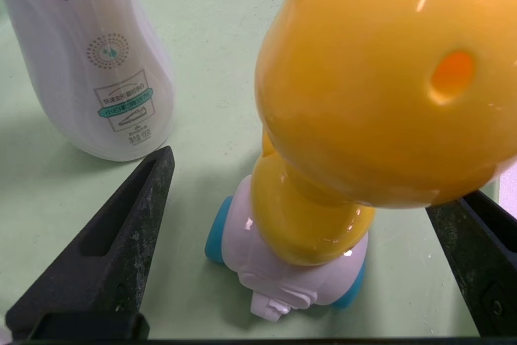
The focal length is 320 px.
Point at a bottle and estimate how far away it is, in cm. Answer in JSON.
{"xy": [96, 59], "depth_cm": 9.0}
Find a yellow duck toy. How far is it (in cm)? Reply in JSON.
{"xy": [414, 77], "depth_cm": 4.3}
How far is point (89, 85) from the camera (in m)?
0.097
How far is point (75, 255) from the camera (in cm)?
7.2
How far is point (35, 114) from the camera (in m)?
0.145
